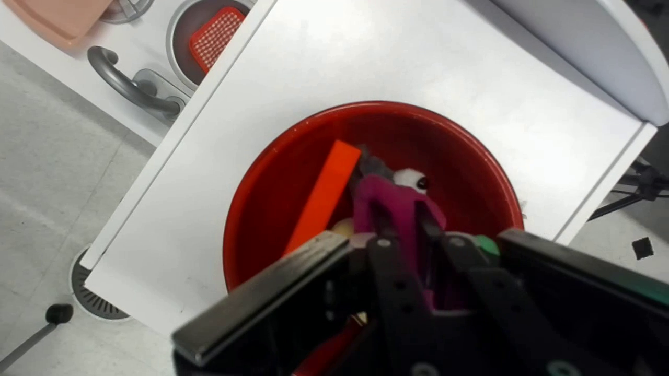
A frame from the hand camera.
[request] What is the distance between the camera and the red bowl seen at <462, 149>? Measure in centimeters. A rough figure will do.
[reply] 21 cm.
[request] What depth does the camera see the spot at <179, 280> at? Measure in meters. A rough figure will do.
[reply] 0.26 m.
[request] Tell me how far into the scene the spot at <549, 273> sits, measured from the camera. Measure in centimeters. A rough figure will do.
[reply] 11 cm.
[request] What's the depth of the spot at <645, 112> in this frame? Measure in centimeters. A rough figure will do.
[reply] 25 cm.
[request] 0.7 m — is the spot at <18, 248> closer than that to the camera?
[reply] Nope.
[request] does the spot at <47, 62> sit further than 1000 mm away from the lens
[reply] Nope.
